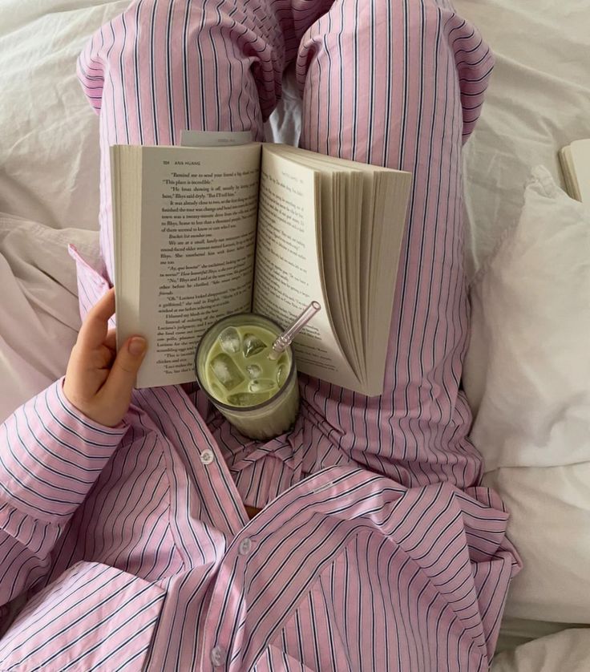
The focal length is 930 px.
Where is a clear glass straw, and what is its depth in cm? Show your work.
Location: (293, 330)
Opposite edges: (268, 358), (317, 302)
Apparent size = √((317 - 268)² + (358 - 302)²) = 74 px
Actual size ≈ 5.6 cm
Distance = focal length × actual size / apparent size = 930 × 5.6 / 74 = 70.4 cm
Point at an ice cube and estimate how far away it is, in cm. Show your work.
Location: (248, 398)
Opposite edges: (228, 400), (269, 396)
Apparent size = √((269 - 228)² + (400 - 396)²) = 41 px
Actual size ≈ 3.2 cm
Distance = focal length × actual size / apparent size = 930 × 3.2 / 41 = 72.6 cm
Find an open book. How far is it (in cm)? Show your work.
Location: (257, 253)
Opposite edges: (115, 231), (397, 272)
Apparent size = √((397 - 115)² + (272 - 231)²) = 285 px
Actual size ≈ 21.7 cm
Distance = focal length × actual size / apparent size = 930 × 21.7 / 285 = 70.8 cm
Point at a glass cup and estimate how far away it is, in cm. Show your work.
Location: (248, 375)
Opposite edges: (222, 319), (278, 435)
Apparent size = √((278 - 222)² + (435 - 319)²) = 129 px
Actual size ≈ 9.9 cm
Distance = focal length × actual size / apparent size = 930 × 9.9 / 129 = 71.4 cm
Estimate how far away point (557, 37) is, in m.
0.98
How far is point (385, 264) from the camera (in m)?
0.70
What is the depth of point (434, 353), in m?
0.81
